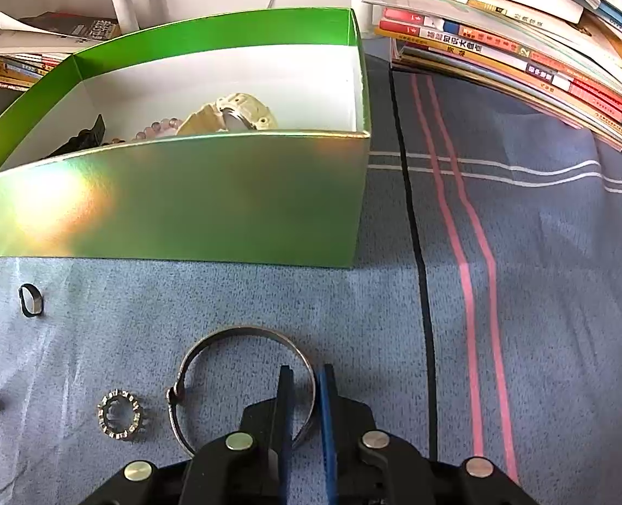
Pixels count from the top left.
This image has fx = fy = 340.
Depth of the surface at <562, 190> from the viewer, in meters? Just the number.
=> 0.186
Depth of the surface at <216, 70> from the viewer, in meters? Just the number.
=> 0.265
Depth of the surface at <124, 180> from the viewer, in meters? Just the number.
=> 0.116
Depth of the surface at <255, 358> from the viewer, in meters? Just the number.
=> 0.133
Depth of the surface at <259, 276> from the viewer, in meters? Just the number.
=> 0.157
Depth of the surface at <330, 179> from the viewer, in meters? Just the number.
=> 0.113
